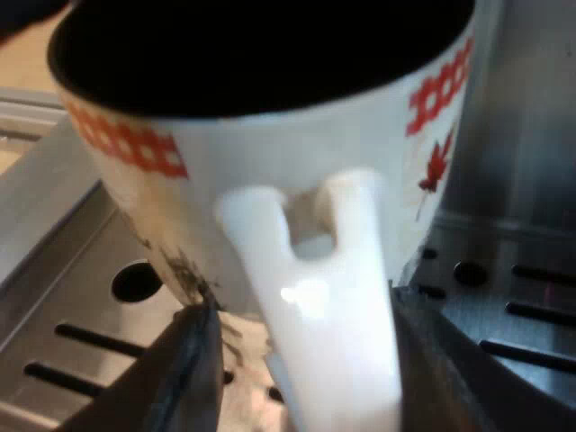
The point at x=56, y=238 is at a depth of 9.2 in.
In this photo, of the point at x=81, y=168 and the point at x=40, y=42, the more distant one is the point at x=40, y=42.
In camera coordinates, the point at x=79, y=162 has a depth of 10.6 in.
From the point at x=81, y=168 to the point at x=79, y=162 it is 0.2 in.
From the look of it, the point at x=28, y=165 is 10.7 in from the camera.
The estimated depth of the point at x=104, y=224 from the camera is 9.2 in.
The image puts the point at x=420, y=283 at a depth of 7.5 in.
